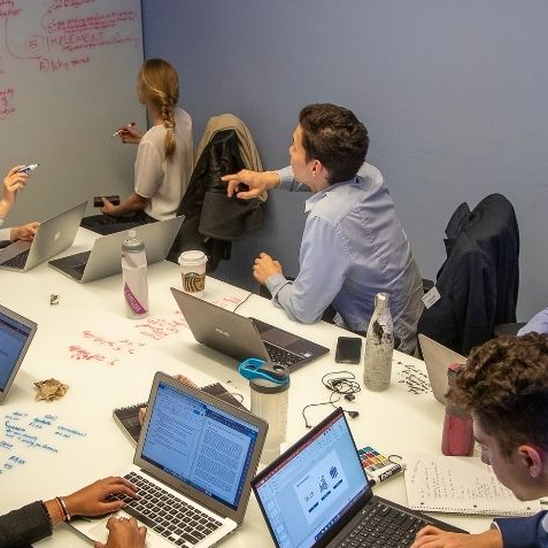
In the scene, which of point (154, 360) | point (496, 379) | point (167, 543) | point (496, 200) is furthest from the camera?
point (496, 200)

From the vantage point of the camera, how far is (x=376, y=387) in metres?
2.21

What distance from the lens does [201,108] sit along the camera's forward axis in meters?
4.54

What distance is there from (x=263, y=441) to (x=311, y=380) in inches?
25.9

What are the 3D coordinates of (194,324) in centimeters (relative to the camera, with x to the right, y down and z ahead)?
(-24, 15, 240)

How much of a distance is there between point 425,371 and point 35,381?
1104 mm

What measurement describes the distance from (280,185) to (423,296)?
2.89ft

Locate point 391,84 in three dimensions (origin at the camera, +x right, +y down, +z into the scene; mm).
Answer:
(514, -836, 3671)

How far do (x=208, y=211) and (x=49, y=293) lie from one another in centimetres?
122

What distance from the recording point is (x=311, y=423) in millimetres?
2054

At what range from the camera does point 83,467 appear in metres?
1.89

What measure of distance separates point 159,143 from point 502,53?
5.41 ft

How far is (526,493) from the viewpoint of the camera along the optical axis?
4.37ft

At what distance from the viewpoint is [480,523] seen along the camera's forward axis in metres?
1.72

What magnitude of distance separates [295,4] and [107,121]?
1.34 metres

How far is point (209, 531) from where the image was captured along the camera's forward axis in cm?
165

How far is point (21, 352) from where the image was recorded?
2.14 metres

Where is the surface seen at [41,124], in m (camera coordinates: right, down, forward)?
(-1.25, -0.80, 4.32)

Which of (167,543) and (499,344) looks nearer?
(499,344)

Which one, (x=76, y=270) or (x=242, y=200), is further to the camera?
(x=242, y=200)

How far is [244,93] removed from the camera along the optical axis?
4297 millimetres

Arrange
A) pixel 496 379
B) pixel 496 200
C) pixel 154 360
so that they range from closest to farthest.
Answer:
pixel 496 379
pixel 154 360
pixel 496 200

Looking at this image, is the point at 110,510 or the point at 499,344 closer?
the point at 499,344
